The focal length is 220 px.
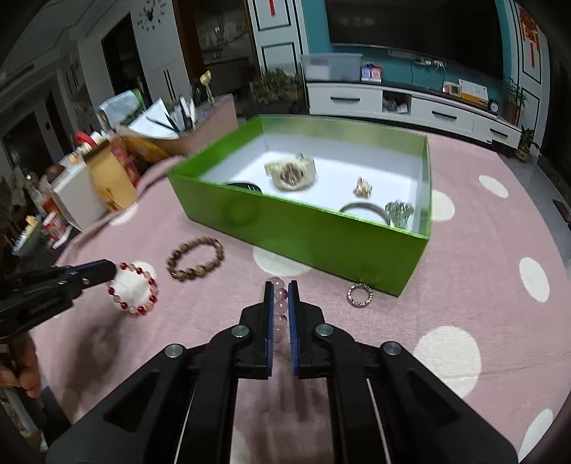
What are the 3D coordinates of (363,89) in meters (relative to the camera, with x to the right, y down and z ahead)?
(0.615, -1.083, 1.335)

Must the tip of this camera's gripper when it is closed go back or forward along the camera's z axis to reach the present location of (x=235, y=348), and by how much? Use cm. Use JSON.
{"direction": "back", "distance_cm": 6.1}

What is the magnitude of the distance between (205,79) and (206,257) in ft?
1.185

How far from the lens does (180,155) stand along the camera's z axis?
1.428ft

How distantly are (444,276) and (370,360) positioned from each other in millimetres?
165

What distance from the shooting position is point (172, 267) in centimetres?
21.9

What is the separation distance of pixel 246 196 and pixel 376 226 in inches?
4.12

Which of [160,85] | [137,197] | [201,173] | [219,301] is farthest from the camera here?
[160,85]

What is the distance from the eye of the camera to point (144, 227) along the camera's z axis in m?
0.290

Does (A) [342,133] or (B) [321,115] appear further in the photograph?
(B) [321,115]

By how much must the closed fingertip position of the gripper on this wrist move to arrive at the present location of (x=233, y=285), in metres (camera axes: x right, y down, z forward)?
(-0.047, 0.015, 0.072)

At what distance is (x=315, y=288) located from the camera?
0.187 m

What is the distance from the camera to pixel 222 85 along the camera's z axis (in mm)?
2663

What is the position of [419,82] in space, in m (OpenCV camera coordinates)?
(1.205, -1.312, 1.308)

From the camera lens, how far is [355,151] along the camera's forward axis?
0.304 metres

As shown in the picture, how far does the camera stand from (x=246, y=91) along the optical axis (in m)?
3.206

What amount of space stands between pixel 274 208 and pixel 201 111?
0.447 meters

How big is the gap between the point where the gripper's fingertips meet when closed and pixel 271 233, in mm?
79

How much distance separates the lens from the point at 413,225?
0.207 meters

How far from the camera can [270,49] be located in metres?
1.517

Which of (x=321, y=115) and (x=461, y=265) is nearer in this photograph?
(x=461, y=265)

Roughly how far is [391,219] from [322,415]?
20.6 cm

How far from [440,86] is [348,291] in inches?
84.95

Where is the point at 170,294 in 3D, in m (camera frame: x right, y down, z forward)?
(-0.116, 0.065, 0.200)

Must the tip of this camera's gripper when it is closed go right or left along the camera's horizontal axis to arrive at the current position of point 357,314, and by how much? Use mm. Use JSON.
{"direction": "right", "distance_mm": 60}

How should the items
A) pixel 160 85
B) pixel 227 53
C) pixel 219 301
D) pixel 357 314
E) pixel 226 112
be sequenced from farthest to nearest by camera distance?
pixel 227 53, pixel 160 85, pixel 226 112, pixel 219 301, pixel 357 314

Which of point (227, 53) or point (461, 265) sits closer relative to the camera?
point (461, 265)
